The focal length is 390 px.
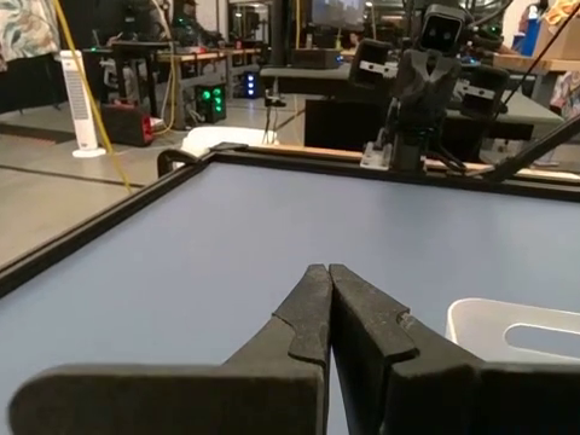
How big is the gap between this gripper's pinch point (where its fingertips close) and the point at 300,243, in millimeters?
366

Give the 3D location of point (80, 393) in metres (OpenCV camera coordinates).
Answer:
(-0.019, 0.016, 0.035)

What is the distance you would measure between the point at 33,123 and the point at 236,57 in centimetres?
259.3

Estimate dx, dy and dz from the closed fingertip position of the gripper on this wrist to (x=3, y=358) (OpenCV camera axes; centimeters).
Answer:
(-22.9, 8.7, 18.5)

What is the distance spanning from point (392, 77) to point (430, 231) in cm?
20.7

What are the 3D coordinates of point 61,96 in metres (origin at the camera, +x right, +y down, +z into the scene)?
(-3.108, -1.649, 5.298)

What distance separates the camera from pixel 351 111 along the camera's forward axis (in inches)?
52.38

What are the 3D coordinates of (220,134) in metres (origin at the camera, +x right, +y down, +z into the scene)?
(-0.344, -0.410, 1.946)

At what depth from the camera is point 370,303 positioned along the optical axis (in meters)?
0.08

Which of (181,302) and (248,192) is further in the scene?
(248,192)

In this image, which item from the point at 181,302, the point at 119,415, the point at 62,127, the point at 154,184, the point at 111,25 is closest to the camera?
the point at 119,415

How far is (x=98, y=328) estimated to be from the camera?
0.33m

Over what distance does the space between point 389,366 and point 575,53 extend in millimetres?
2412

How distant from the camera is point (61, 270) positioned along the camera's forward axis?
409 millimetres

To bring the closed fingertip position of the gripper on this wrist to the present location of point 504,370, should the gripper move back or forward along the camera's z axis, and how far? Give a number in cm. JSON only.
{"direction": "back", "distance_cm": 7.4}

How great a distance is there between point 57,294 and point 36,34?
5783 mm

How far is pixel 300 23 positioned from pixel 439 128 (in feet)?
2.00

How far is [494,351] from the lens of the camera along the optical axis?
249mm

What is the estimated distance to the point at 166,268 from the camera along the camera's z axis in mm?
417

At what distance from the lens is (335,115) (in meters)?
1.36

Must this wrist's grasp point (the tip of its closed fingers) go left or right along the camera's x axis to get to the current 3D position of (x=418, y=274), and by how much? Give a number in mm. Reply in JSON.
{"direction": "right", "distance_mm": 127}

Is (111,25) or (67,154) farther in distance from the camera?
(111,25)

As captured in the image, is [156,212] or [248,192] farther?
[248,192]

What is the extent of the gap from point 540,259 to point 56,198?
9.727 feet

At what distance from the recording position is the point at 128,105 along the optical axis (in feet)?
13.06

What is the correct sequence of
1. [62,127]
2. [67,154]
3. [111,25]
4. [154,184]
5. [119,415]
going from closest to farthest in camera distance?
[119,415] < [154,184] < [67,154] < [111,25] < [62,127]

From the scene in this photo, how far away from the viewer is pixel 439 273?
1.374ft
